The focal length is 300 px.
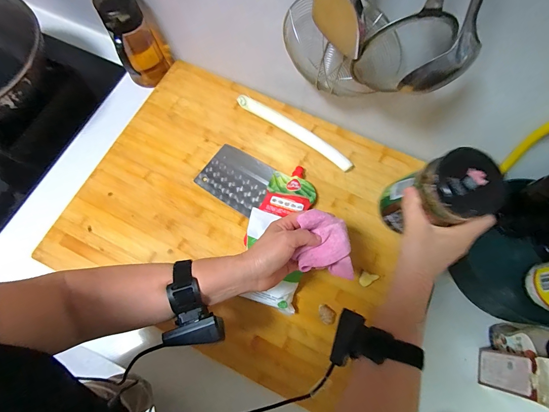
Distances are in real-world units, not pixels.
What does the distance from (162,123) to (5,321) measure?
460mm

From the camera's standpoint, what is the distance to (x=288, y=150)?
2.052ft

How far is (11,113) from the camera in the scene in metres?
0.62

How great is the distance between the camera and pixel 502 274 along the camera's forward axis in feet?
1.82

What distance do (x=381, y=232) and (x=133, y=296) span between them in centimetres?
42.3

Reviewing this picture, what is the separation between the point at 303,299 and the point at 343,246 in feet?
0.56

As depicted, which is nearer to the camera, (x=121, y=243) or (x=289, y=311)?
(x=289, y=311)

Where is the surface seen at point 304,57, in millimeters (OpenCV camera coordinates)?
(51, -251, 524)

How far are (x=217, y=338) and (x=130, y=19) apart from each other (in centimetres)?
58.7

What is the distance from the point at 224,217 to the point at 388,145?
36.4 centimetres

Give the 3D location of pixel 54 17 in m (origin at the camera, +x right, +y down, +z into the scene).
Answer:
(-0.537, -0.457, 0.757)

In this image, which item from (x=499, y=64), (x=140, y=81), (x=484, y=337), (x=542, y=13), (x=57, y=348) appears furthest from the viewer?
(x=140, y=81)

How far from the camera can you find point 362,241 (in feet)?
1.81

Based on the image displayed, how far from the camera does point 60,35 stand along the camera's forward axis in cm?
72.6

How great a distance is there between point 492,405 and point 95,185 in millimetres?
809

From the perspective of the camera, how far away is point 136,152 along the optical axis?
2.012ft

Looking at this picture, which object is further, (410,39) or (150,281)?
(410,39)

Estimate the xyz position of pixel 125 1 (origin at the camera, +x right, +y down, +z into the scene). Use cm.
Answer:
(-28.0, -38.2, 58.5)

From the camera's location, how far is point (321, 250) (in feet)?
1.32

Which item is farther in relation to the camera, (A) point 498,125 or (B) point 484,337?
(B) point 484,337

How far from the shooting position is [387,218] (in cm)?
44.8

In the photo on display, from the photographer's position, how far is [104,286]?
322 mm

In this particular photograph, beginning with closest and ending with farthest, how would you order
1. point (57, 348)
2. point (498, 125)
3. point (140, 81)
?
point (57, 348), point (498, 125), point (140, 81)
